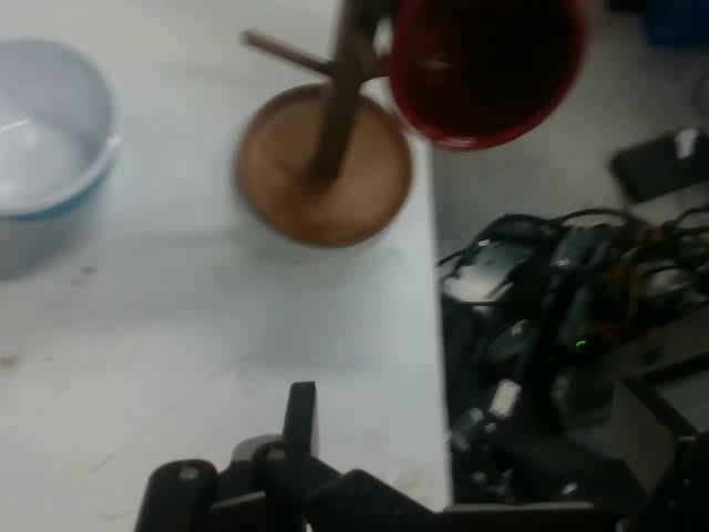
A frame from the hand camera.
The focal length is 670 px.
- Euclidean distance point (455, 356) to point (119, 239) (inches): 24
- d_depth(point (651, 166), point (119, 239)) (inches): 30
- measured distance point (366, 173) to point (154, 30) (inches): 9
